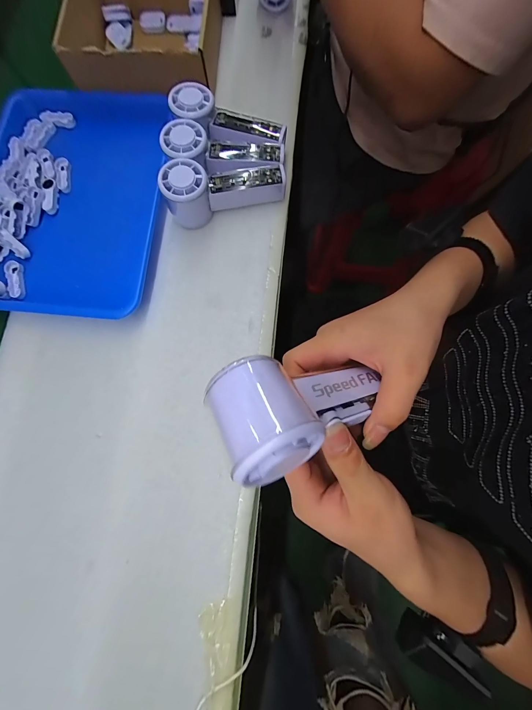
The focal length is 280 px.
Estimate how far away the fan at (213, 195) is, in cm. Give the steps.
Edge pixels: (158, 187), (285, 187)
Actual span ~ 16.6 cm
Span in pixels = 285 - 158 = 127 px
Depth = focal length * actual span / span in pixels = 280 * 16.6 / 127 = 36.6 cm
